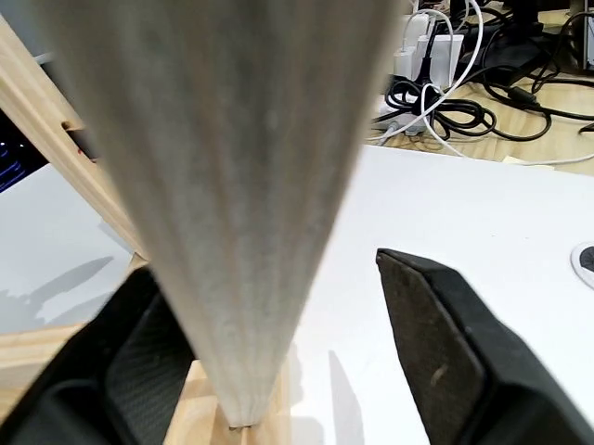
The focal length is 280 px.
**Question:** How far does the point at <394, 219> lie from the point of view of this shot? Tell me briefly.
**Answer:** Roughly 26.2 cm.

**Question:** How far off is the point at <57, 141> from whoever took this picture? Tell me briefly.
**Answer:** Estimated at 16.7 cm.

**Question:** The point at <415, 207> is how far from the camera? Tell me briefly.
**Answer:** Roughly 26.8 cm from the viewpoint.

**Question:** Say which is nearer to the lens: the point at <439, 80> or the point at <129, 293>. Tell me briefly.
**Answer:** That's the point at <129, 293>.

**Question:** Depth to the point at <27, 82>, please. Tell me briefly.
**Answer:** It's about 15.0 cm away.

